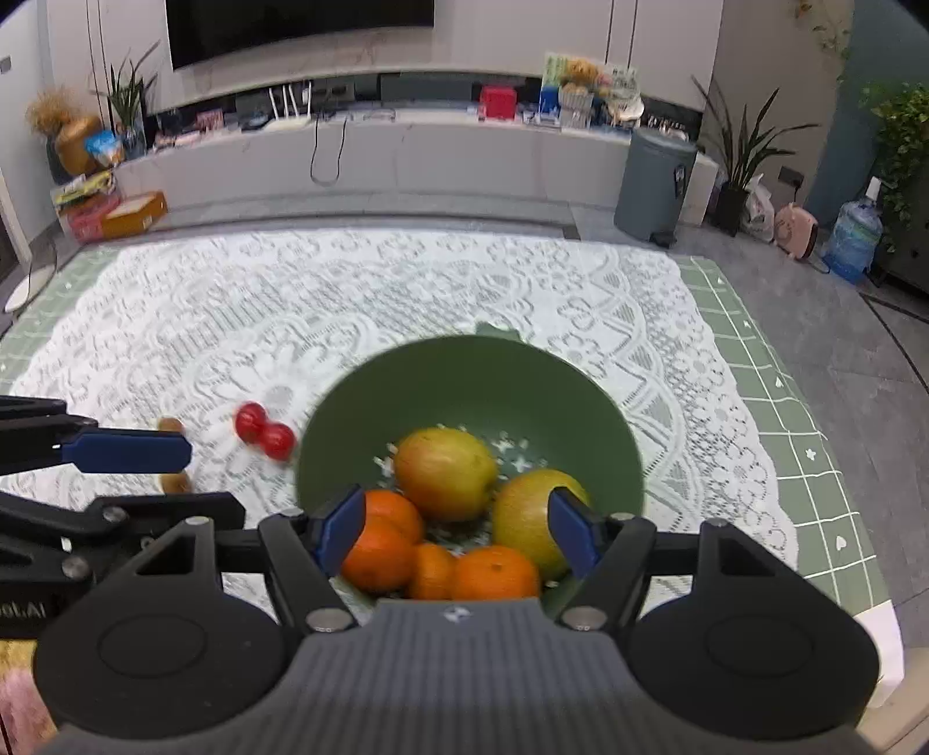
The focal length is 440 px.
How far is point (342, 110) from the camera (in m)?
1.564
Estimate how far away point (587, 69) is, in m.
1.356
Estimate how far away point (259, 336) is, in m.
0.420
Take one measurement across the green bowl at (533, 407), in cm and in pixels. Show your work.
Physical size ~ 19.1 cm
Opposite edges: (310, 418), (626, 422)
Size in pixels = sqrt((626 - 310)**2 + (422 - 418)**2) = 316 px
